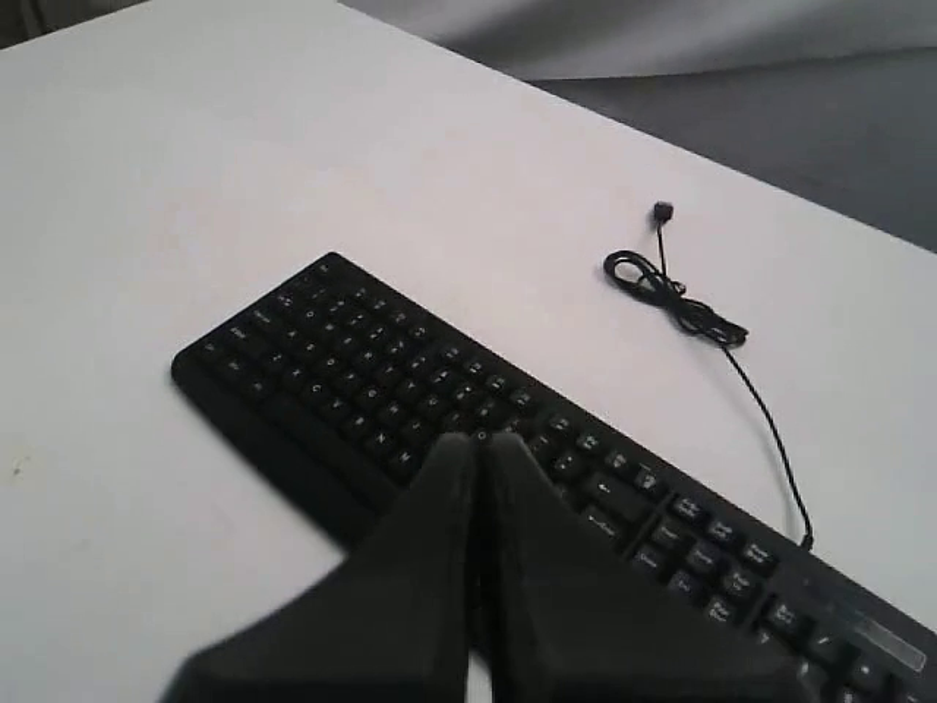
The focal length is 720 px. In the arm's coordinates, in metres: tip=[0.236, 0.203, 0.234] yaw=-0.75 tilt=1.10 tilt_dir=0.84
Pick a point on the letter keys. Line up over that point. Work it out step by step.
Letter keys: pixel (368, 368)
Spot straight below the gripper: below the picture
Gap right in the picture ≈ -0.064 m
Gap up in the picture ≈ 0.222 m
Picture right, in the arm's axes = (cos(yaw), sin(yaw)) = (cos(-0.75), sin(-0.75)) = (0.732, -0.682)
Picture up, in the arm's axes = (-sin(yaw), cos(yaw)) = (0.682, 0.732)
Move = gap right × picture right + gap up × picture up = -0.064 × (0.732, -0.682) + 0.222 × (0.682, 0.732) = (0.105, 0.206) m
Goal = tip + move = (0.236, 0.203) + (0.105, 0.206) = (0.341, 0.409) m
Distance to move = √(0.105² + 0.206²) = 0.231 m
Lined up already (within 0.02 m)? 0.231 ≥ 0.02, so no
